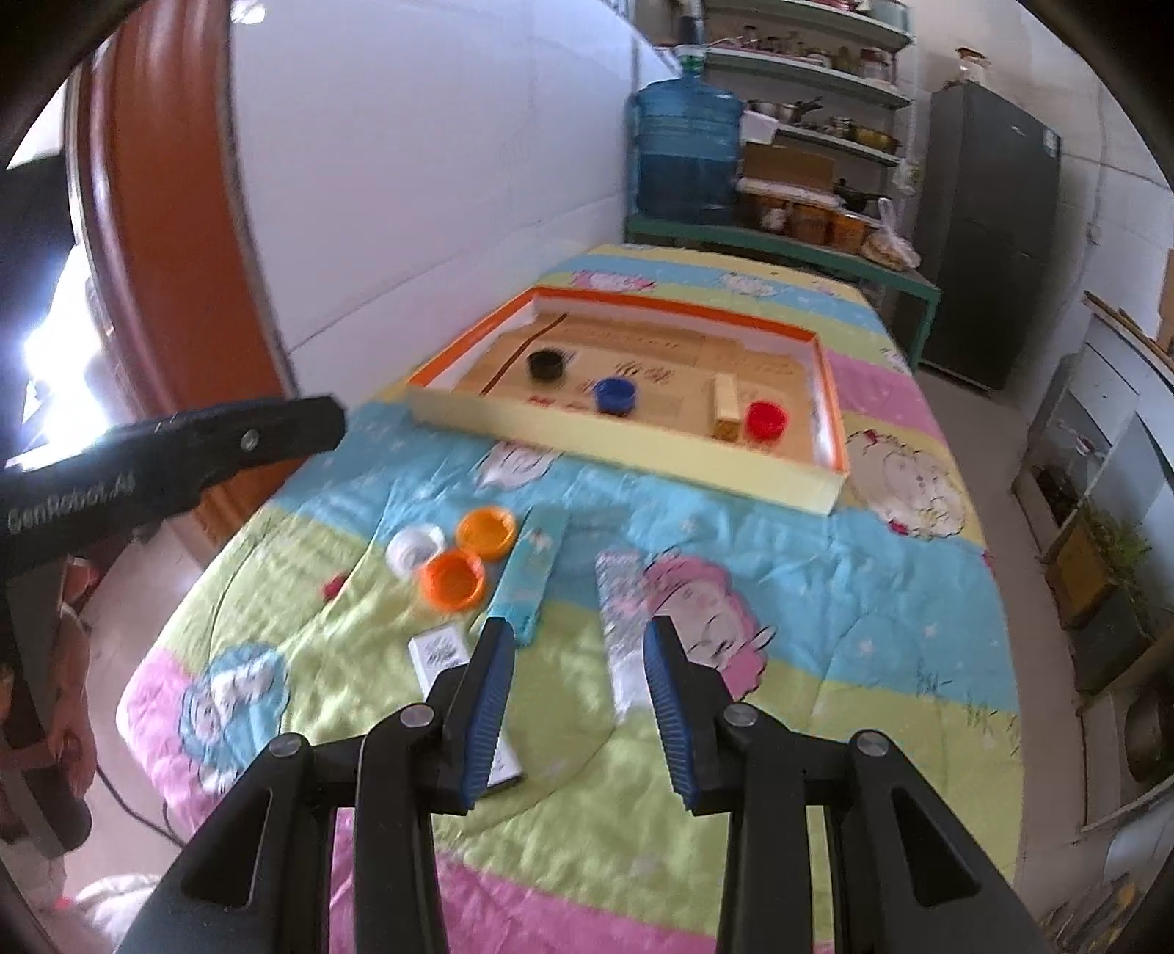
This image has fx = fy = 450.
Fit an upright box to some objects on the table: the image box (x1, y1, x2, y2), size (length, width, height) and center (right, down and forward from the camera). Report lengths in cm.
1. orange bottle cap: [418, 550, 486, 613], [3.2, 2.7, 1.5], [-6.5, 5.2, 20.8] cm

